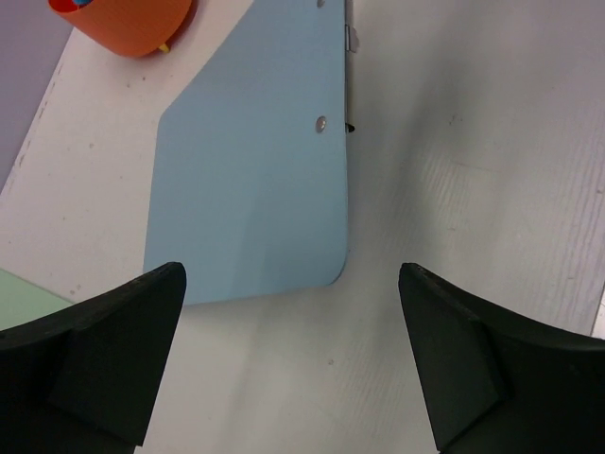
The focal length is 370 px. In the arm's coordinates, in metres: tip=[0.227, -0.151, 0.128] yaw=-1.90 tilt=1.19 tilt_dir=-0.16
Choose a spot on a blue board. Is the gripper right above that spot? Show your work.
Blue board: pixel (217, 150)
Where the gripper would land: (373, 299)
Gap right in the image: about -0.133 m
Gap up in the image: about 0.139 m
Image right, in the arm's axes = (cos(yaw), sin(yaw)) = (cos(-1.90), sin(-1.90)) = (-0.323, -0.946)
Image up, in the arm's axes = (-sin(yaw), cos(yaw)) = (0.946, -0.323)
Move = gap right * image right + gap up * image up = -0.133 * (-0.323, -0.946) + 0.139 * (0.946, -0.323) = (0.174, 0.081) m
Target = tip + move = (0.227, -0.151) + (0.174, 0.081) = (0.401, -0.070) m
Length of the move = sqrt(0.174^2 + 0.081^2) = 0.192 m
Lined up (within 0.02 m)? 0.192 >= 0.02, so no
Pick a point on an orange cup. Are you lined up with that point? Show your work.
Orange cup: pixel (130, 27)
Where the gripper would land: (373, 299)
Gap right in the image: about -0.234 m
Gap up in the image: about 0.293 m
Image right, in the arm's axes = (cos(yaw), sin(yaw)) = (cos(-1.90), sin(-1.90)) = (-0.323, -0.946)
Image up, in the arm's axes = (-sin(yaw), cos(yaw)) = (0.946, -0.323)
Move = gap right * image right + gap up * image up = -0.234 * (-0.323, -0.946) + 0.293 * (0.946, -0.323) = (0.353, 0.127) m
Target = tip + move = (0.227, -0.151) + (0.353, 0.127) = (0.580, -0.024) m
Length of the move = sqrt(0.353^2 + 0.127^2) = 0.375 m
Lined up (within 0.02 m)? 0.375 >= 0.02, so no
